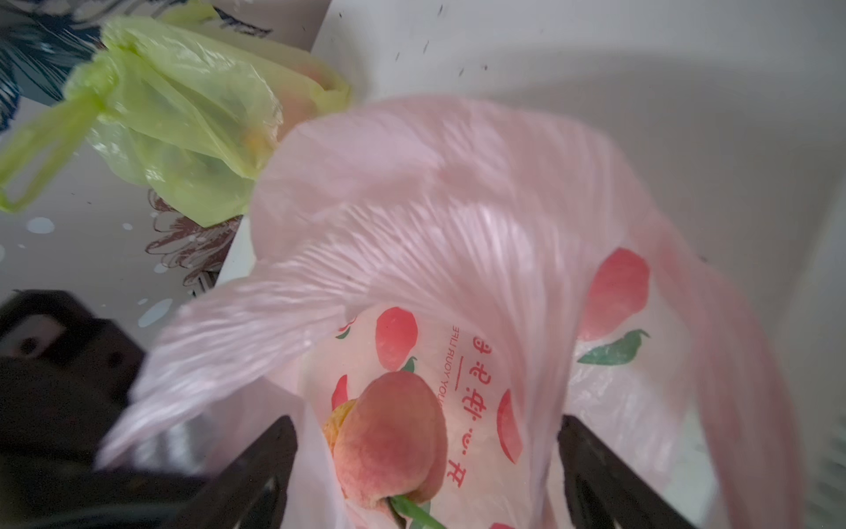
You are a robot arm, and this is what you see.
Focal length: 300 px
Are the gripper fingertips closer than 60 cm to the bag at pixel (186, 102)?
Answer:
Yes.
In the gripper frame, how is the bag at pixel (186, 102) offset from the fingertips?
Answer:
Left: 24.7 cm, then up: 8.8 cm, then forward: 27.4 cm.
